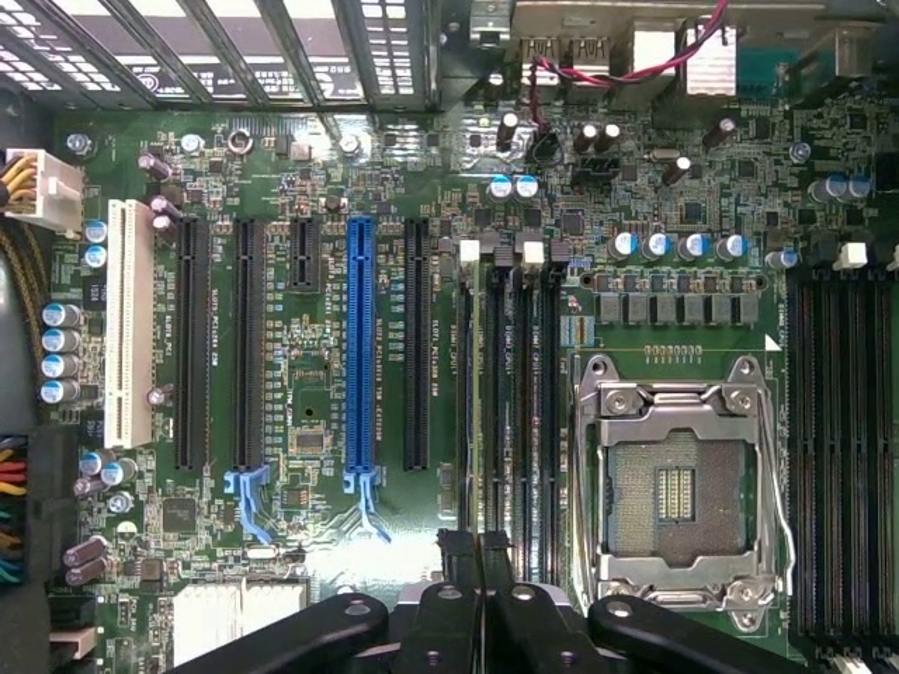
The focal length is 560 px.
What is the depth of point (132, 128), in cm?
20.8
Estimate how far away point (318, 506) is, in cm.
20.6
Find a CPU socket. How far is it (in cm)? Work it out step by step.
Pixel: (674, 486)
Endpoints: (570, 491), (781, 494)
Apparent span = √((781 − 570)² + (494 − 491)²) = 211 px
Actual span ≈ 7.9 cm
Depth = focal length × actual span / apparent span = 560 × 7.9 / 211 = 21.0 cm
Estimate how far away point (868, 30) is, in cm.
18.8
